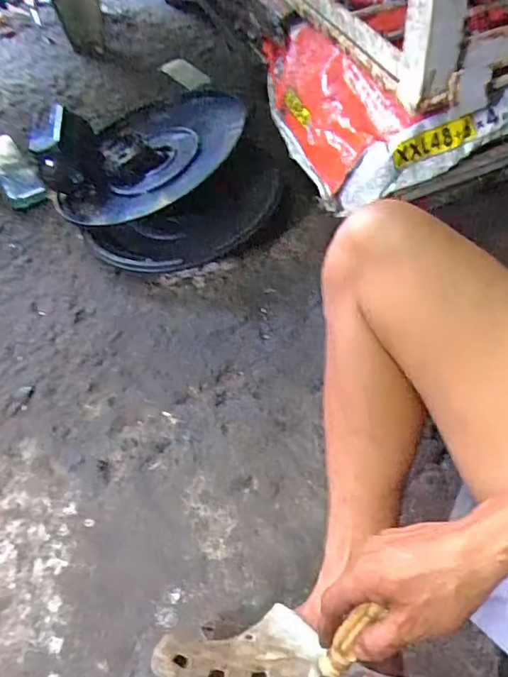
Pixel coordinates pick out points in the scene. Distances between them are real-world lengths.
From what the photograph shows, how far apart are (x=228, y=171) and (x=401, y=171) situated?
30.0cm

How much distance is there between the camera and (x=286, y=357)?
82.9 centimetres

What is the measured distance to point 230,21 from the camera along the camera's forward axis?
3.339ft

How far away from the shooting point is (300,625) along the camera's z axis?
20.94 inches

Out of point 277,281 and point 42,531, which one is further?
point 277,281

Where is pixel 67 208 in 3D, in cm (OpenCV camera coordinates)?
(-33.6, -23.4, 95.4)

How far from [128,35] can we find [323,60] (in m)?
0.545

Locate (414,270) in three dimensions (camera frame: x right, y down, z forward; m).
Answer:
(0.145, -0.062, 0.477)

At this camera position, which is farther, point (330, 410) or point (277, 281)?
point (277, 281)

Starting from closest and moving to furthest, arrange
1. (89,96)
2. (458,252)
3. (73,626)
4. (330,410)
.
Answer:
(458,252) → (330,410) → (73,626) → (89,96)

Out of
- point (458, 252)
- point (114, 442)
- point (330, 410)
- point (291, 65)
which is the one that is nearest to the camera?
point (458, 252)

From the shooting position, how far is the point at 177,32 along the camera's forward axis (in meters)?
1.173

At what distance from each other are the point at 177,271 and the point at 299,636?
0.578 m

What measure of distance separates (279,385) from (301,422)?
2.78 inches

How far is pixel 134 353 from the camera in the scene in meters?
0.827

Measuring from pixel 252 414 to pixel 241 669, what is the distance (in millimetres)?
333

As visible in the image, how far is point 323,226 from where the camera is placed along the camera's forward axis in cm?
92.8

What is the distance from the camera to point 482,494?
0.468 m

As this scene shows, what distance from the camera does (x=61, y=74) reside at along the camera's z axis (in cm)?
112.8

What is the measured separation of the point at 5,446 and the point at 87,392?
13.1 centimetres

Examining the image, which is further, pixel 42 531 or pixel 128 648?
pixel 42 531

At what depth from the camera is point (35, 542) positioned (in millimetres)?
661

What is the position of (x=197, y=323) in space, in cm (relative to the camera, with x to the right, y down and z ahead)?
(-9.2, -2.4, 85.8)
